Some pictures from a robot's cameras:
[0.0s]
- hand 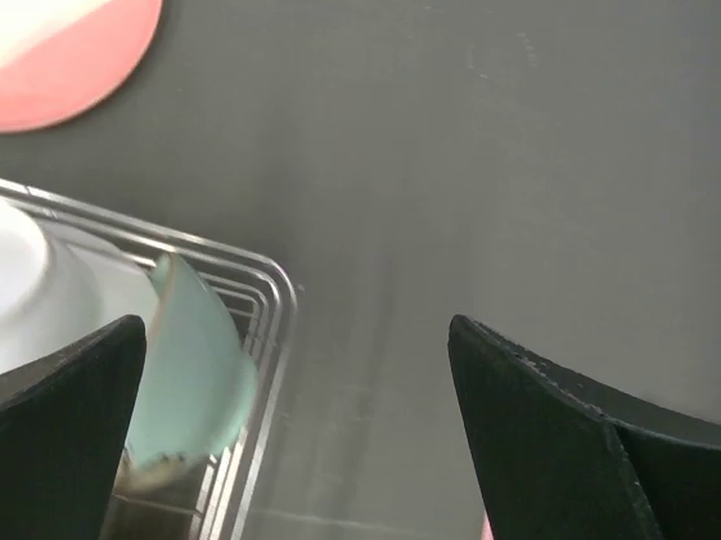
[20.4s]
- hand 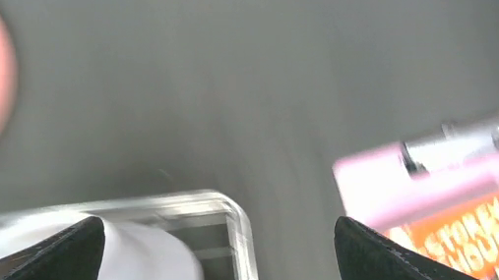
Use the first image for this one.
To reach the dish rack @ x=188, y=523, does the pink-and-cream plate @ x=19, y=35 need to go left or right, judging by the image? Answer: right
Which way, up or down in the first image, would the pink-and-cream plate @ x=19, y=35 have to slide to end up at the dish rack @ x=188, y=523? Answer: down
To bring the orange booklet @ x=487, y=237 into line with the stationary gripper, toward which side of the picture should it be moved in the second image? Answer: left
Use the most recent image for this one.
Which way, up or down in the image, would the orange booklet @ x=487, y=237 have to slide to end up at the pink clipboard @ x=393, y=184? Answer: up
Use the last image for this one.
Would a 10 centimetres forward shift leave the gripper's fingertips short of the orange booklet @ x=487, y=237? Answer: no
